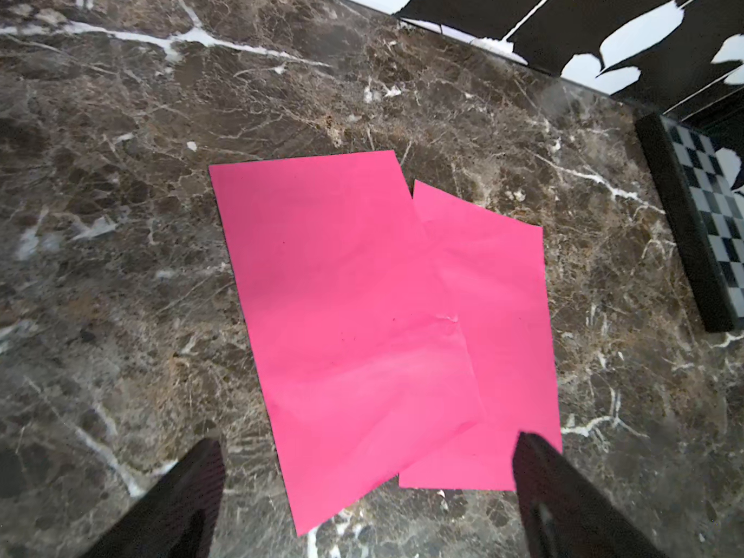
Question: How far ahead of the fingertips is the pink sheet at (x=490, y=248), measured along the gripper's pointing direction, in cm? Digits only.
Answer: 22.7

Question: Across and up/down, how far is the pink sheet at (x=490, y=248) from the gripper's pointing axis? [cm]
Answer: right by 11.3, down by 6.2

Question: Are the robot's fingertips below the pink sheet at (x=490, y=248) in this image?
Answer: yes

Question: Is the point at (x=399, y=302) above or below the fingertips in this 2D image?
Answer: above

